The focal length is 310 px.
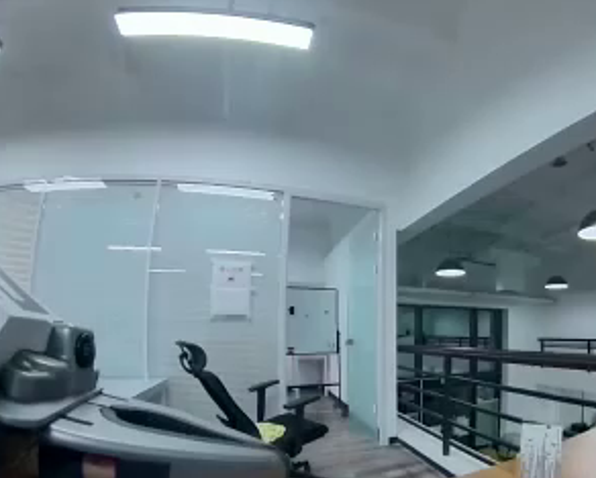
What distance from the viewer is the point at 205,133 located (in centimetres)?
309.2

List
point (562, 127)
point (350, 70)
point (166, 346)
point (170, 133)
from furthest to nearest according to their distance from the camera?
point (170, 133) > point (350, 70) > point (166, 346) > point (562, 127)

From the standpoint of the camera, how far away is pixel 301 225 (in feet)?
12.014

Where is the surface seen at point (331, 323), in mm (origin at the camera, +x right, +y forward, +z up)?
(416, 4029, -1108)

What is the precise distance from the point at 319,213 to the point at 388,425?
7.445 feet

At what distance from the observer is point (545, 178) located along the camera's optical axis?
10.460 ft

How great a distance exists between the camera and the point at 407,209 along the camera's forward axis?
9.837ft

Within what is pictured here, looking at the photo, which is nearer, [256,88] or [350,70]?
[350,70]

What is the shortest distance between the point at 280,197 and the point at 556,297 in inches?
235.01

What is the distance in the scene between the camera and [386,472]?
1855 mm

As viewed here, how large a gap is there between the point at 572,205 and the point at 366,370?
152.38 inches

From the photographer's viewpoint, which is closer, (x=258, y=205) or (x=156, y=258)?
(x=156, y=258)

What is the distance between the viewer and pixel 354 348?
3358 mm

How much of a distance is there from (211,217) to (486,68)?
8.236 ft

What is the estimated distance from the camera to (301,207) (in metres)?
3.230

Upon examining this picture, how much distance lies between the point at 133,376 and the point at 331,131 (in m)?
2.859

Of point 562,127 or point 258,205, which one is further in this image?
point 258,205

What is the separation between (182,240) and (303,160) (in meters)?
1.303

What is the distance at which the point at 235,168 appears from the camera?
3.027 metres

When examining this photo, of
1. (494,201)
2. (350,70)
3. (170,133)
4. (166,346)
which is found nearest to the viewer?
(166,346)

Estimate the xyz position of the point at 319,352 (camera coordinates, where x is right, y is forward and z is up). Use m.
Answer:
(0.232, 3.908, -1.462)

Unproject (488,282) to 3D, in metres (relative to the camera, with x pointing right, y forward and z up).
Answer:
(3.548, 5.057, -0.686)

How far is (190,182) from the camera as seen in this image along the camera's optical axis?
2946mm
